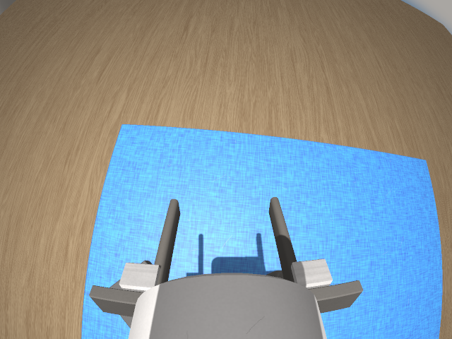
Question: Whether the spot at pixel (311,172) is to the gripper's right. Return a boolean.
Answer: True

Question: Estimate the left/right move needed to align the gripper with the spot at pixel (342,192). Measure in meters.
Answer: 0.180 meters right

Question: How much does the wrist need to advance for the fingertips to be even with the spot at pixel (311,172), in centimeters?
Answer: 17.7 centimeters

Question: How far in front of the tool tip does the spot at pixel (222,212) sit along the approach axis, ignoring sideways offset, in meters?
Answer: 0.126 meters

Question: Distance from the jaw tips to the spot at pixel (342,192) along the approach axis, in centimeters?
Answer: 15.2 centimeters

